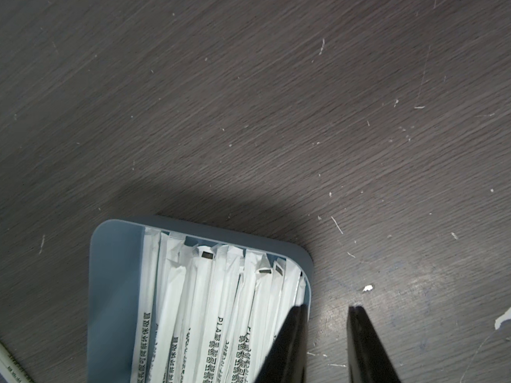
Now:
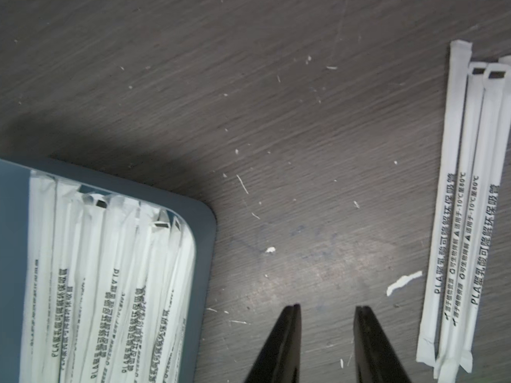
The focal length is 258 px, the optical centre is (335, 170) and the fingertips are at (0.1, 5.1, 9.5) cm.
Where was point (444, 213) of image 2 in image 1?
out of view
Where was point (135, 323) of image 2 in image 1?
[238, 372]
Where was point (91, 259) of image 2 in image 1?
[196, 309]
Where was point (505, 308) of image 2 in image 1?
out of view
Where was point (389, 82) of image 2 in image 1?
[478, 115]
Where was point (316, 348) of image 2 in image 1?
out of view
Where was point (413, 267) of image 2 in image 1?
out of view
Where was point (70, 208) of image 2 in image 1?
[176, 261]
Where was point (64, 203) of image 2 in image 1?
[172, 256]
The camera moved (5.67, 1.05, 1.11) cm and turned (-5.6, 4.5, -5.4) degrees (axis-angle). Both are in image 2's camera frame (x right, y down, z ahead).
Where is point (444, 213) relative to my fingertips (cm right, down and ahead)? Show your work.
Match in image 1: out of view, so can't triangulate
Estimated depth: about 19.2 cm
Right of the camera: about 8.1 cm
Down from the camera: about 3.0 cm
Offset = (right, down, depth) - fingertips = (8.1, 3.0, 19.2) - (0.1, 5.1, 9.5) = (8.0, -2.1, 9.7) cm
If I closed now, would that point be between the fingertips? no
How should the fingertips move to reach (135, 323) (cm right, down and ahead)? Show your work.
Match in image 1: (238, 372)
Lens distortion: small
With the camera's turn undone = (238, 372) rotated by (5.6, -4.5, 5.4) degrees = (204, 330)
Disparity in x = 204 - 135 = 69 px
Pixels from centre = 204 - 335 = -131 px
Depth = (focal length * move right - pixels from centre * move ahead) / disparity = (258 * 5.67 - (-131) * 1.11) / 69 = (1462.86 - (-145.41)) / 69 = 1608.27 / 69 = 23.3 cm
Right of the camera: about -18.1 cm
Down from the camera: about 13.0 cm
Offset = (right, down, depth) - fingertips = (-18.1, 13.0, 23.3) - (0.1, 5.1, 9.5) = (-18.2, 7.9, 13.8) cm
If I closed now, would that point be between the fingertips? no
